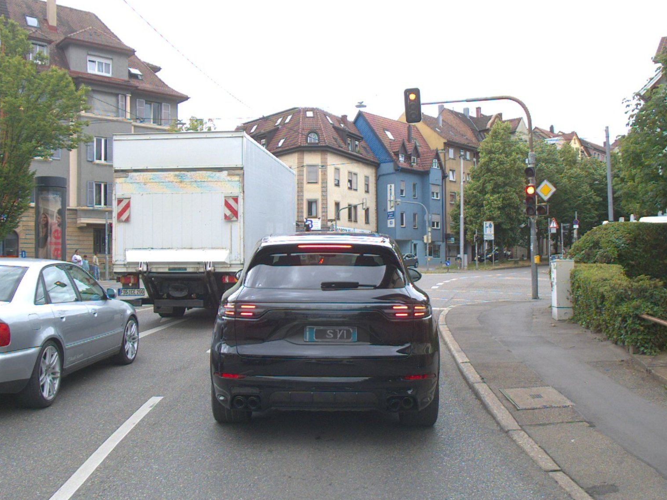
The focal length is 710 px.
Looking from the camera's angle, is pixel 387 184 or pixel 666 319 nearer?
pixel 666 319

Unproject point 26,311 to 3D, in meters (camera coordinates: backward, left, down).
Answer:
(-6.29, 2.74, 0.52)

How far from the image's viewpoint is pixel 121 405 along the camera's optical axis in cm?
682

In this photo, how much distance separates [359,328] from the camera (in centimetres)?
551

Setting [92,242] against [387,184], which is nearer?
[92,242]

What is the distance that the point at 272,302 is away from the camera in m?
5.62

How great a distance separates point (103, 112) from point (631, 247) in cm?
4599

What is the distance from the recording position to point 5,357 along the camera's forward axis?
603 centimetres

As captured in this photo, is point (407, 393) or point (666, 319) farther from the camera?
point (666, 319)

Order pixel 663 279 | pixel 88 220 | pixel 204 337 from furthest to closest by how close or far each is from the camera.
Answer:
pixel 88 220
pixel 204 337
pixel 663 279

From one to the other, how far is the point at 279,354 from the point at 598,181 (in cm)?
8066

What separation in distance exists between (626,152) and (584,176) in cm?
5611

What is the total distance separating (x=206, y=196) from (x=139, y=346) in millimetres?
4133

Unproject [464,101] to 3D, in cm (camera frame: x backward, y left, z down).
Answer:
(-2175, -399, -432)

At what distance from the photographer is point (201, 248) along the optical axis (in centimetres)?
1314

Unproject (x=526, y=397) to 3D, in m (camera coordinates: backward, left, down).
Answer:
(-7.00, -1.89, 1.37)

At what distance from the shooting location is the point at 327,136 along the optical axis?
7096 cm

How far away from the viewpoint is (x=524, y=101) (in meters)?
20.3

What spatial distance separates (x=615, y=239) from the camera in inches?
624

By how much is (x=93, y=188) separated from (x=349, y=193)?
1135 inches

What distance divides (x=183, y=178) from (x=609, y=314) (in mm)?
7649

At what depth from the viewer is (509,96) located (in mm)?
20692

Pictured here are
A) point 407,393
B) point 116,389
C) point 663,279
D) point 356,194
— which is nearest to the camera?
point 407,393
